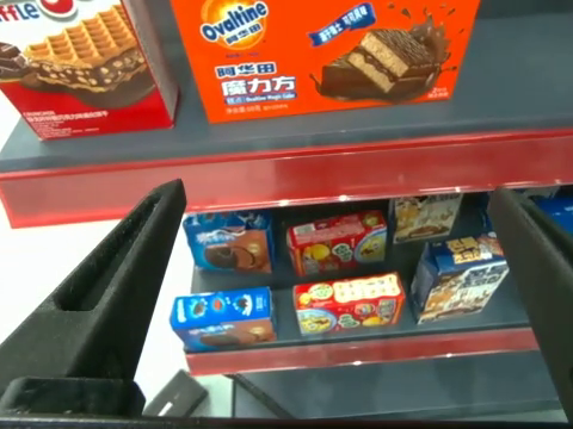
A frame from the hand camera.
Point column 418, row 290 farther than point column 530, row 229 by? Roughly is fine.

45 centimeters.

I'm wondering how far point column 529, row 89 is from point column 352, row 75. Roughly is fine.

13 centimeters.

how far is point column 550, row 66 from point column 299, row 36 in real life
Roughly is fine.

21 centimeters.

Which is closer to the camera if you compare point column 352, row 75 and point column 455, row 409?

Point column 352, row 75.

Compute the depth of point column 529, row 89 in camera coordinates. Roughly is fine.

28 centimeters.

